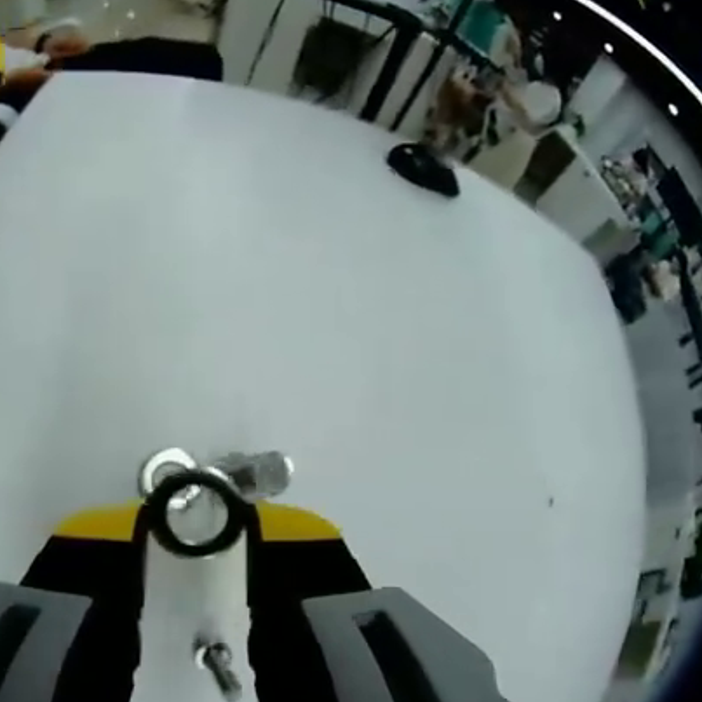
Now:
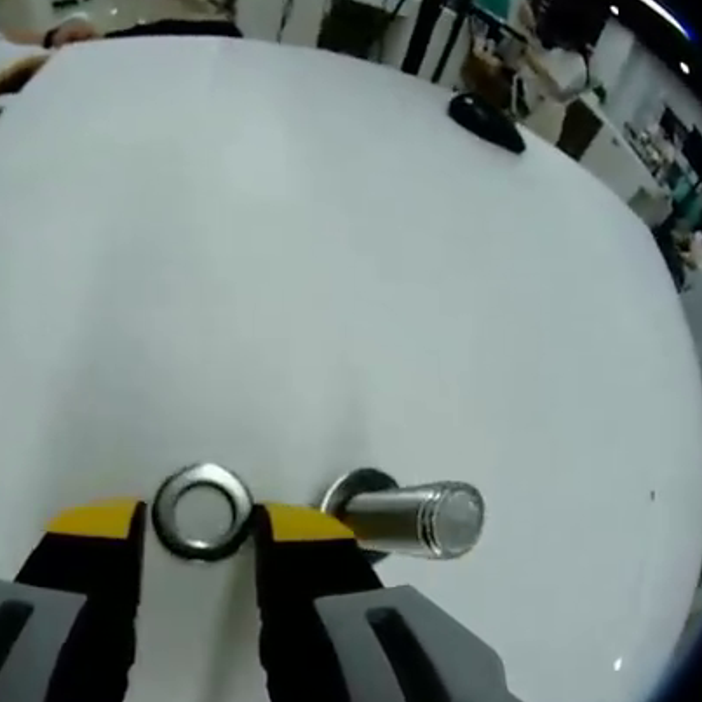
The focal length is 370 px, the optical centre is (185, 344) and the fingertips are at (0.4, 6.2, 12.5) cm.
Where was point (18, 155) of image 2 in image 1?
[16, 181]
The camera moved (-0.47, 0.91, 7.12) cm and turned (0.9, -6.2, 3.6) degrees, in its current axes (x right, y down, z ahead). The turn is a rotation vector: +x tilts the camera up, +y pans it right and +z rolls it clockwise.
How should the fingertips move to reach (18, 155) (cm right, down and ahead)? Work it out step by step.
Match in image 1: (16, 181)
Lens distortion: too large to triangulate
Depth ≈ 20.9 cm
Right of the camera ≈ -11.4 cm
Down from the camera ≈ -12.8 cm
From the fingertips = (right, down, depth) - fingertips = (-11.4, -12.8, 20.9) - (0.4, 6.2, 12.5) = (-11.8, -19.0, 8.4) cm
Between the fingers? no
